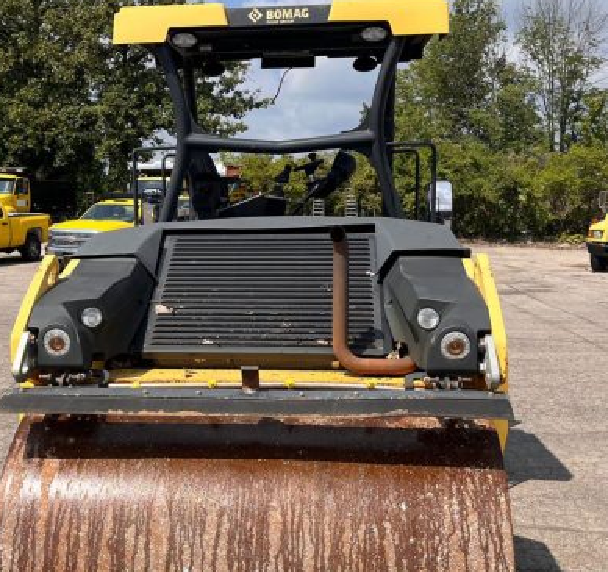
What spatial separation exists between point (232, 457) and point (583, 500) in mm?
3203

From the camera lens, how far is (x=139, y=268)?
11.0 ft

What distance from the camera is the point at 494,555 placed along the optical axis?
7.75 ft

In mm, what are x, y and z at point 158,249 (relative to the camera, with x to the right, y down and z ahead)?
(-583, -147, 3567)

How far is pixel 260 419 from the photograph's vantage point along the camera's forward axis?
254cm

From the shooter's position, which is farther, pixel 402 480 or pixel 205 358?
pixel 205 358

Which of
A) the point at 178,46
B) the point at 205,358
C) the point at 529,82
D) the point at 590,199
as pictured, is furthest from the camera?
the point at 529,82

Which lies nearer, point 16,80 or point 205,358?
point 205,358

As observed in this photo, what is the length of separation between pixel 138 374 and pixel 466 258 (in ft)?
4.16

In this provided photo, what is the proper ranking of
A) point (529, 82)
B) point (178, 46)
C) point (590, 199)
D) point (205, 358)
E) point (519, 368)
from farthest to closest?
point (529, 82) → point (590, 199) → point (519, 368) → point (178, 46) → point (205, 358)

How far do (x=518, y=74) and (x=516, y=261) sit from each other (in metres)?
28.1

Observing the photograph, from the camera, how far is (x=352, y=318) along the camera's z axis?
3.33 metres

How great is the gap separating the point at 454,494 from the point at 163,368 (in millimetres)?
1242

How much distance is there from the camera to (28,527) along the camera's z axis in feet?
7.97

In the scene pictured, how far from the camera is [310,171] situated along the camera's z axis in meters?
4.75

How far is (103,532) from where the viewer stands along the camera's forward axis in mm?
2424

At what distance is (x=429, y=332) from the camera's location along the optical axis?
2746mm

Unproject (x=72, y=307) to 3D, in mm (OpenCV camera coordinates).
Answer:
(-749, 68, 2863)

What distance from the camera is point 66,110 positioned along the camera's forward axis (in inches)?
1296

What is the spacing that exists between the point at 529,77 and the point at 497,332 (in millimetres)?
49799

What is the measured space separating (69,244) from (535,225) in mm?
18589

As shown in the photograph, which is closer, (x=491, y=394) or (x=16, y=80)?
(x=491, y=394)

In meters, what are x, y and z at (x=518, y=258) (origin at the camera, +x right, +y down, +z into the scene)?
(6.26, -0.80, 26.68)
